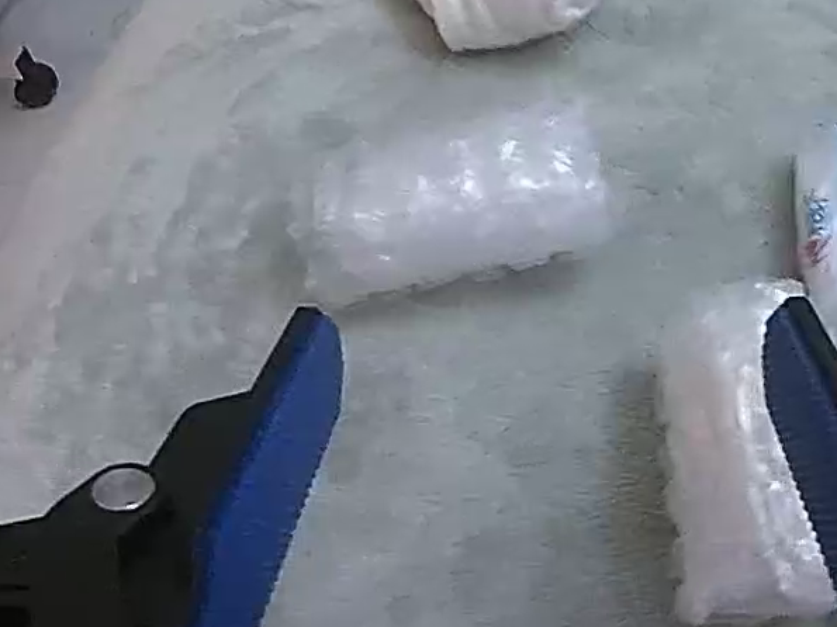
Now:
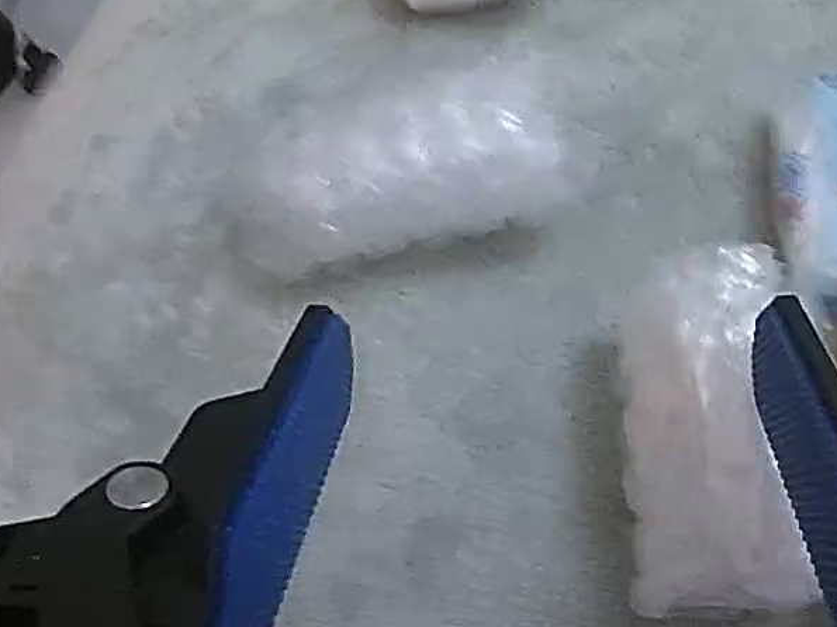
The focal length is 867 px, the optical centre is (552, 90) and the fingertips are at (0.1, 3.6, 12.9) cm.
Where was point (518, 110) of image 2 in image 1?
[569, 152]
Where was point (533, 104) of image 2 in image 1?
[581, 147]
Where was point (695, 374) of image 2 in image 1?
[735, 400]
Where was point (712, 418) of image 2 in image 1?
[751, 439]
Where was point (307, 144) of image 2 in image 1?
[364, 177]
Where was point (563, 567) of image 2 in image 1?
[603, 577]
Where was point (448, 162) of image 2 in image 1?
[501, 200]
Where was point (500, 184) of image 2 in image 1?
[547, 222]
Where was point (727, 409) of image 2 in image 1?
[765, 431]
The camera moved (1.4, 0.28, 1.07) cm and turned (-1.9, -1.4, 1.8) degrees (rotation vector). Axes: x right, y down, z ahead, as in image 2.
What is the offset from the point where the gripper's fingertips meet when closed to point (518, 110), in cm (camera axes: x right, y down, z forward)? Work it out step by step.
Same point in image 1: (569, 152)
Lens distortion: small
With the camera's turn undone = (569, 152) rotated by (1.9, 1.4, -1.8) degrees = (592, 122)
Parallax in x = 592 - 518 = 74 px
Pixels from centre = 592 - 552 = 40 px
Depth = (focal length · move right - pixels from centre · move ahead) / parallax = (867 · 1.4 - 40 · 1.07) / 74 = (1213.8 - 42.8) / 74 = 1171 / 74 = 15.8 cm
Right of the camera = (x - centre x) · depth / focal length = (518 - 552) · 15.8 / 867 = -0.6 cm
Down from the camera = (y - centre y) · depth / focal length = (110 - 90) · 15.8 / 867 = 0.4 cm
From the fingertips = (right, down, depth) - fingertips = (-0.6, 0.4, 15.8) - (0.1, 3.6, 12.9) = (-0.7, -3.2, 2.9) cm
Between the fingers? no
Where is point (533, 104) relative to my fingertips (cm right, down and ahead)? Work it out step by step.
Same point in image 1: (581, 147)
Lens distortion: small
With the camera's turn undone = (581, 147) rotated by (1.9, 1.4, -1.8) degrees = (603, 117)
Parallax in x = 603 - 533 = 70 px
Pixels from centre = 603 - 552 = 51 px
Depth = (focal length · move right - pixels from centre · move ahead) / parallax = (867 · 1.4 - 51 · 1.07) / 70 = (1213.8 - 54.57) / 70 = 1159.23 / 70 = 16.6 cm
Right of the camera = (x - centre x) · depth / focal length = (533 - 552) · 16.6 / 867 = -0.4 cm
Down from the camera = (y - centre y) · depth / focal length = (104 - 90) · 16.6 / 867 = 0.3 cm
From the fingertips = (right, down, depth) - fingertips = (-0.4, 0.3, 16.6) - (0.1, 3.6, 12.9) = (-0.5, -3.3, 3.7) cm
Between the fingers? no
